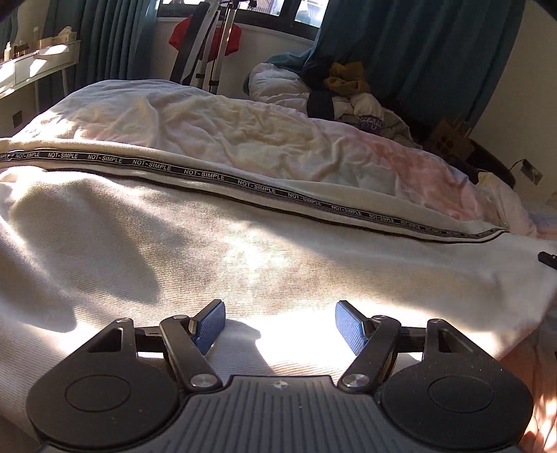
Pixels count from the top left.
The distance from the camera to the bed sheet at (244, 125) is 42.9 centimeters.
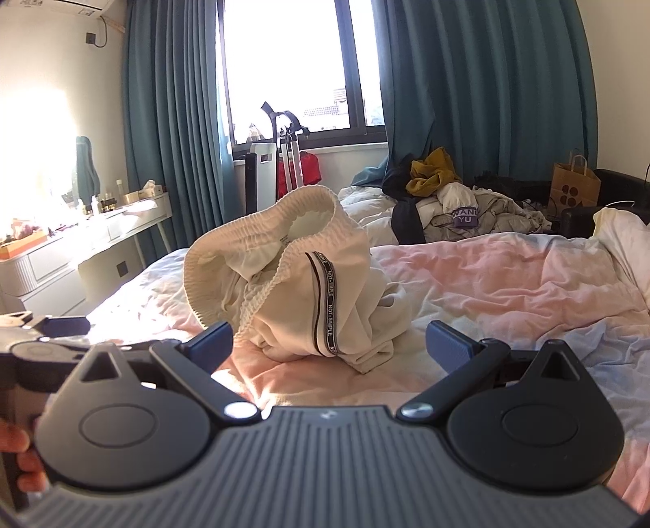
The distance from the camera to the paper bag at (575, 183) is 118.5 centimeters.
